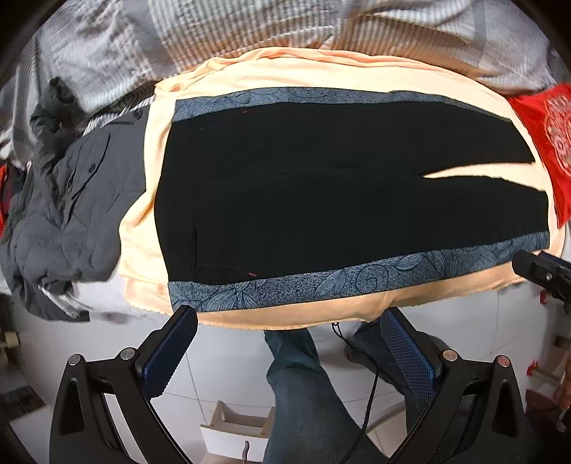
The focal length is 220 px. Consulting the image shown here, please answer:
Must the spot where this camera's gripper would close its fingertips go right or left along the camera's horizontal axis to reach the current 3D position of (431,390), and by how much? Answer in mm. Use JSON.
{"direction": "right", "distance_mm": 52}

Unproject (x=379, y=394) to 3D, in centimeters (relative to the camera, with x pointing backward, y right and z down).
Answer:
(-72.3, 40.8, 66.8)

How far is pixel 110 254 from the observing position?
0.294 m

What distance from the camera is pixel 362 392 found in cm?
73.7

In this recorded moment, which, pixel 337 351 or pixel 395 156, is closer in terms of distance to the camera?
pixel 395 156

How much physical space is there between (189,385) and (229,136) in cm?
101.0

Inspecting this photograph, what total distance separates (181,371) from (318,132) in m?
1.030

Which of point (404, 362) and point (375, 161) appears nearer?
point (404, 362)

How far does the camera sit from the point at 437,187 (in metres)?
0.266

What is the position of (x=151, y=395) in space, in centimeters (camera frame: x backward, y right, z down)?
(-5.7, -5.2, 5.9)

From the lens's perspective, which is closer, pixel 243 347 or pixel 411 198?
pixel 411 198

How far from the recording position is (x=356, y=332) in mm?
714

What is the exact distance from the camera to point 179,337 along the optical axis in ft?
0.287

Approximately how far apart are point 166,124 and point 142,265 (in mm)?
245

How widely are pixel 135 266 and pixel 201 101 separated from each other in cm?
29.9

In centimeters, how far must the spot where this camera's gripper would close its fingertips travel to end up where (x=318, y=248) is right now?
15.2

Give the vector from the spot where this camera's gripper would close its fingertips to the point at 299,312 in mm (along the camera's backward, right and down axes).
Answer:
(-181, 21, 69)

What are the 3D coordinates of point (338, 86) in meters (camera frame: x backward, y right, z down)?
(-0.334, 0.100, -0.300)

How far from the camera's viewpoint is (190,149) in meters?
0.295

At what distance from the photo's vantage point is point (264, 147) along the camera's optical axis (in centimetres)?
29.1

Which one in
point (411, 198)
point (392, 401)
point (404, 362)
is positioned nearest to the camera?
point (404, 362)

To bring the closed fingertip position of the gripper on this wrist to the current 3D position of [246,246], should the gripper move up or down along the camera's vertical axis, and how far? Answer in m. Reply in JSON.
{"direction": "up", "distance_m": 0.030}

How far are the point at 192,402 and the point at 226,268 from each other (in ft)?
3.121

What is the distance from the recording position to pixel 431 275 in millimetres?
277

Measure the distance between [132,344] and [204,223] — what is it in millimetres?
964

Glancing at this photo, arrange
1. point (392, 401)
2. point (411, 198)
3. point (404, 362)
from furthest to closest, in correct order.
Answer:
point (392, 401) → point (411, 198) → point (404, 362)

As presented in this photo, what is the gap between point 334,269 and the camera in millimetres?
276
